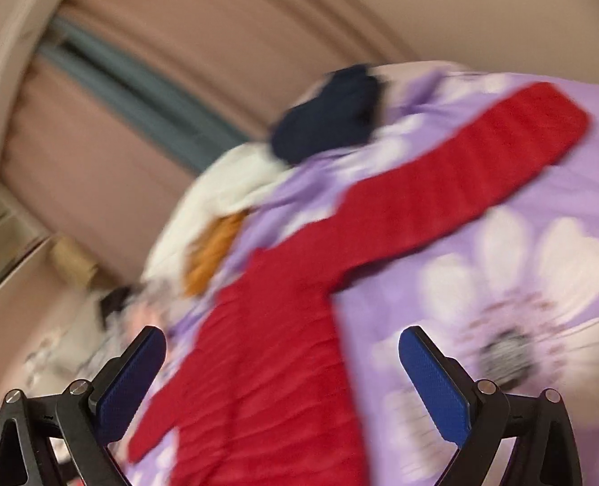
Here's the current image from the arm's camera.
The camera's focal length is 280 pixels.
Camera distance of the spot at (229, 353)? 45.0 centimeters
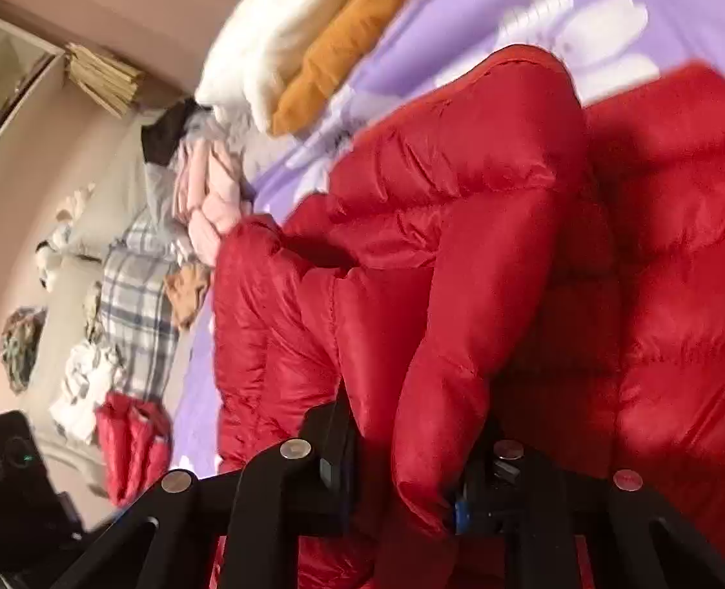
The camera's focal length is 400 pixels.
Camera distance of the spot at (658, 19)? 16.0 centimeters
